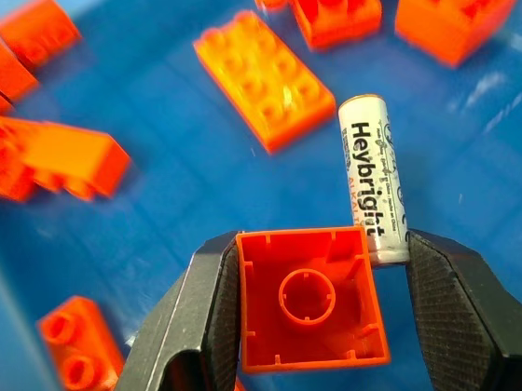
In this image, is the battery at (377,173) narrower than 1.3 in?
yes
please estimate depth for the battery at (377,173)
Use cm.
10.7 cm
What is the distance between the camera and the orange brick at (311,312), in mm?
98 mm
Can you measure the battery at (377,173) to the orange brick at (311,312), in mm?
44 mm
